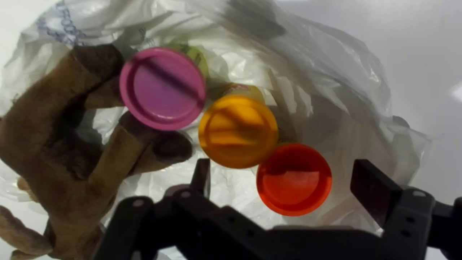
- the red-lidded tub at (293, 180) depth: 186 mm
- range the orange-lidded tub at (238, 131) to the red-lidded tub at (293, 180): 55 mm
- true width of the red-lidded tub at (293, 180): 52 mm
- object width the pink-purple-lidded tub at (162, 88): 51 mm
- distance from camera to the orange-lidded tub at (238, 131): 170 mm
